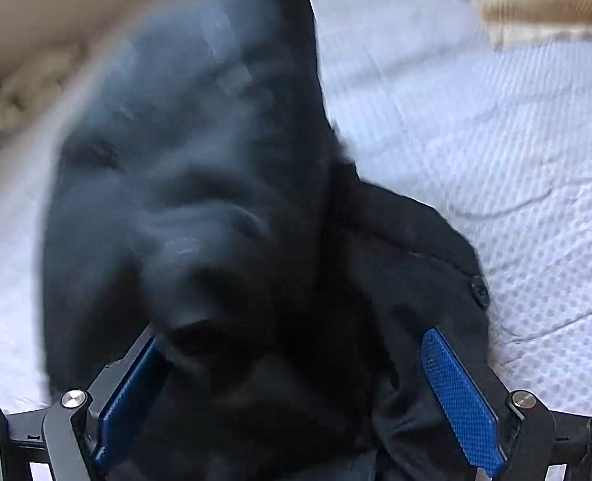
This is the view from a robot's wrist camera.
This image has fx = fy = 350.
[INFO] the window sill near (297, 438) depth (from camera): Not in frame.
[INFO] the white textured bedspread near (554, 199) depth (from camera): 18.5cm.
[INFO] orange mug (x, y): Not in frame.
